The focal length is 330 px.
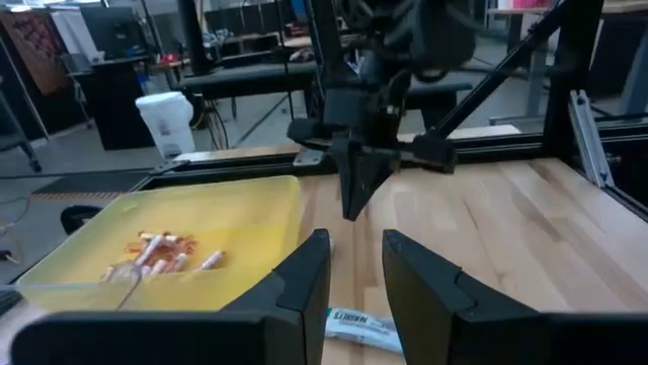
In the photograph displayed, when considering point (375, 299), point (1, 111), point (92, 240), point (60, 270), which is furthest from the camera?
point (1, 111)

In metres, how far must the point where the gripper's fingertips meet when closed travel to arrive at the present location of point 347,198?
0.244

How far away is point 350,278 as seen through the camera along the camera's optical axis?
348 mm

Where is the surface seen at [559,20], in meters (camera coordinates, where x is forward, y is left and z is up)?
(0.449, -0.322, 0.228)

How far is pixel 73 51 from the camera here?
182.86 inches

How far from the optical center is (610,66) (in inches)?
109.25

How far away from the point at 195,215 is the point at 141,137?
3.968 metres

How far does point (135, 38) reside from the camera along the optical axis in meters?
3.838

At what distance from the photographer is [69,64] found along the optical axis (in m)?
4.670

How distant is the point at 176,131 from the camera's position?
11.256ft

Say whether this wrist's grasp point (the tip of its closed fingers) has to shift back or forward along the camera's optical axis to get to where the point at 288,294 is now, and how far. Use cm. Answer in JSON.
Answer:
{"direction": "back", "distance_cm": 4.6}

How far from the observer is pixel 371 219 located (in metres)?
0.442

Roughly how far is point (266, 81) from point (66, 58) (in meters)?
5.389

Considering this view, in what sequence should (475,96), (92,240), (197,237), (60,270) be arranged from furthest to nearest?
1. (475,96)
2. (197,237)
3. (92,240)
4. (60,270)

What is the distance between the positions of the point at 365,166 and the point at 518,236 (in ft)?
0.649

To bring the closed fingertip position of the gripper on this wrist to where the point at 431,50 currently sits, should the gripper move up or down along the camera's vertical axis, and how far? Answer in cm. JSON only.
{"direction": "up", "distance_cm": 13.2}

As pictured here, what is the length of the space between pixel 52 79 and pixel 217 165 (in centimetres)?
548.2

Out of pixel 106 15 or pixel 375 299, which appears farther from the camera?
pixel 106 15

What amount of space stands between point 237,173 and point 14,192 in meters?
3.806

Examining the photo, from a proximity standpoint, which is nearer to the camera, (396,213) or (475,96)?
(396,213)

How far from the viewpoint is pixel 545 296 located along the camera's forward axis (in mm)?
293

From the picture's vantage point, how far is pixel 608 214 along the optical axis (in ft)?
1.269

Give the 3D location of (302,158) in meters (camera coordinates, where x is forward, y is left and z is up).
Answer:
(0.604, 0.045, 0.049)

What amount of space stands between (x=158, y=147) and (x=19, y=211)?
1.259 m

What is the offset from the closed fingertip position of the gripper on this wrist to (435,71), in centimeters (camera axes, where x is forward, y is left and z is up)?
(17.9, -8.6, 12.0)

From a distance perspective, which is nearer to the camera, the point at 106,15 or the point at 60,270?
the point at 60,270

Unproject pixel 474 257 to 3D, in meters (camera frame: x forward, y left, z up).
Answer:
(0.352, -0.159, -0.077)
